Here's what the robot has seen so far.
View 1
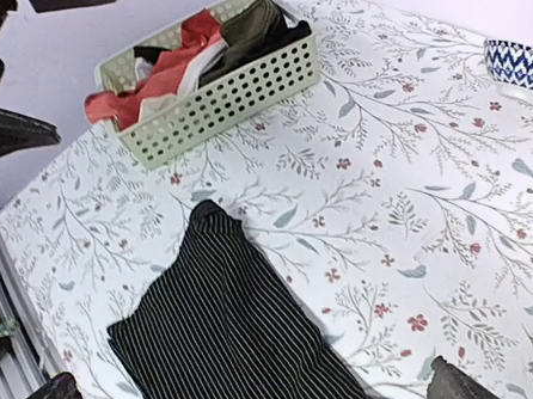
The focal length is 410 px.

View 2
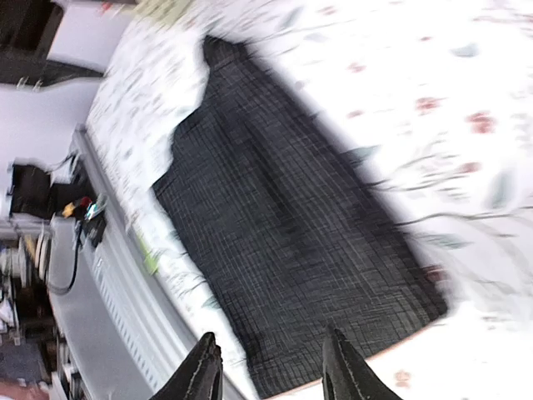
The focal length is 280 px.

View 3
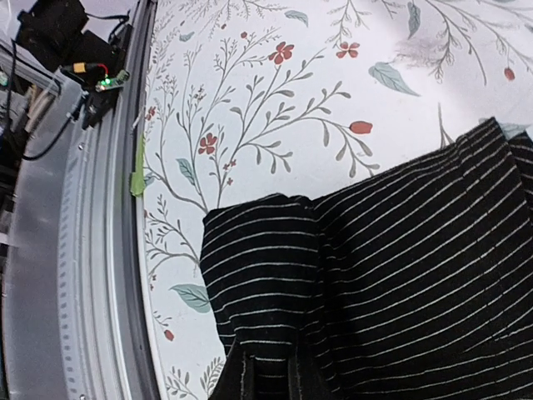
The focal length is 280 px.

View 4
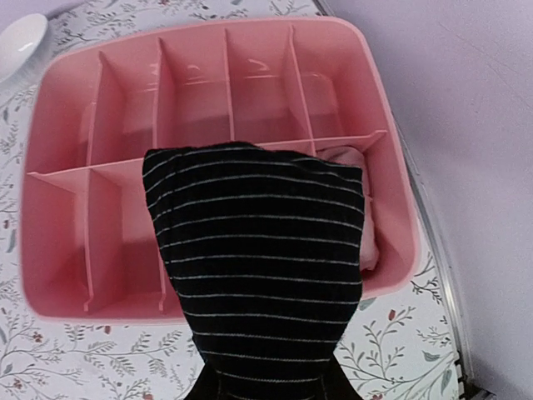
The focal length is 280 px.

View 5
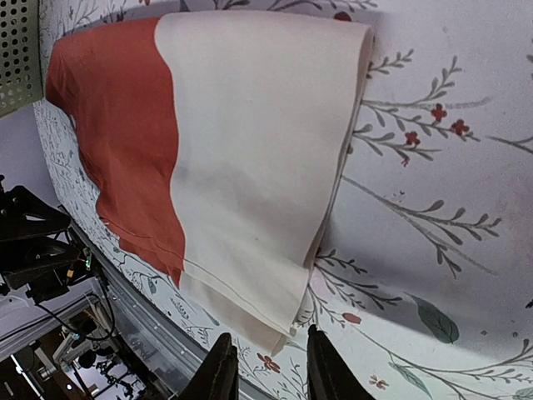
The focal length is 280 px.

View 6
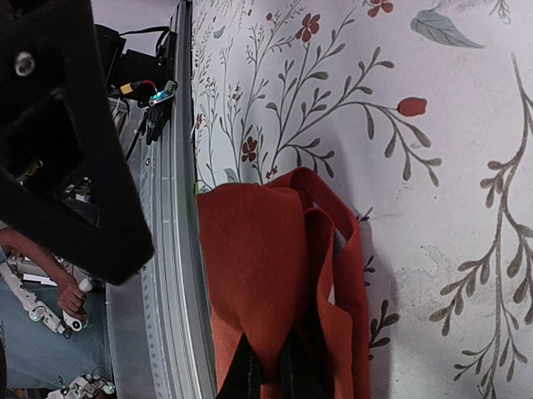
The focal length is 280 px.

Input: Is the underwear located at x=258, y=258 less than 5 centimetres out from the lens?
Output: No
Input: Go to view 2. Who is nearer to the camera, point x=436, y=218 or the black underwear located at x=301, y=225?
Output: point x=436, y=218
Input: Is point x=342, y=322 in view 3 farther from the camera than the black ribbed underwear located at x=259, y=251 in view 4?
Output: Yes
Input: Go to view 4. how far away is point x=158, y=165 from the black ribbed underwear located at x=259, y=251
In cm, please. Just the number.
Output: 4.1
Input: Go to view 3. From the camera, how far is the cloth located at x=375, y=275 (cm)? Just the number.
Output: 9.5
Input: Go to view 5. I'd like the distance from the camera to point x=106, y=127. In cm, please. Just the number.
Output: 16.1
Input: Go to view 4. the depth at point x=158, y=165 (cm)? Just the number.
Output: 8.0
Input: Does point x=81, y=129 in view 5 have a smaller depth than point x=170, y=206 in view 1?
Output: Yes
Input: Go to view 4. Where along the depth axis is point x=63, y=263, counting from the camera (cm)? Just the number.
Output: 21.4
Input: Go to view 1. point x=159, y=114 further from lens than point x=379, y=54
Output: No
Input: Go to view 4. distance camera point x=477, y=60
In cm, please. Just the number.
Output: 18.5
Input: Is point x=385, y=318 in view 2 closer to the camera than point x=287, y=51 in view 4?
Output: Yes
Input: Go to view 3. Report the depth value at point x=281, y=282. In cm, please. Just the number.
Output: 7.9
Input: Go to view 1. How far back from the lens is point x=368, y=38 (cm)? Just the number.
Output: 57.9
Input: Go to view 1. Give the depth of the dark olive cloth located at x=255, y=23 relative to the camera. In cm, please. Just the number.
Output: 51.1
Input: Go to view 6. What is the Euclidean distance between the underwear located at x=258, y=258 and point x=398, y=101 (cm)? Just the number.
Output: 7.2
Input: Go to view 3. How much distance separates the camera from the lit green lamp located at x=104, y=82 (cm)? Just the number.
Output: 28.8
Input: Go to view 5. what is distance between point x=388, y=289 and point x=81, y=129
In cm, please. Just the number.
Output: 25.5
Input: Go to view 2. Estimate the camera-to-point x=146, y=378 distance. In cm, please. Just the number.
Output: 31.6
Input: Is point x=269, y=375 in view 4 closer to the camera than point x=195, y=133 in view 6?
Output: Yes
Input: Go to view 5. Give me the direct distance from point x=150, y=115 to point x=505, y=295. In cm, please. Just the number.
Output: 15.6
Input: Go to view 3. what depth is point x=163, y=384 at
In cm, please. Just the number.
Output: 14.2
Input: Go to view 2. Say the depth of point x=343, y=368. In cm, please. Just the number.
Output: 6.9
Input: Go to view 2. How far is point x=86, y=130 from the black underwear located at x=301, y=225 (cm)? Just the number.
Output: 53.7
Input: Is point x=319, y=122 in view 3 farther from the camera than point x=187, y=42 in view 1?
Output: No
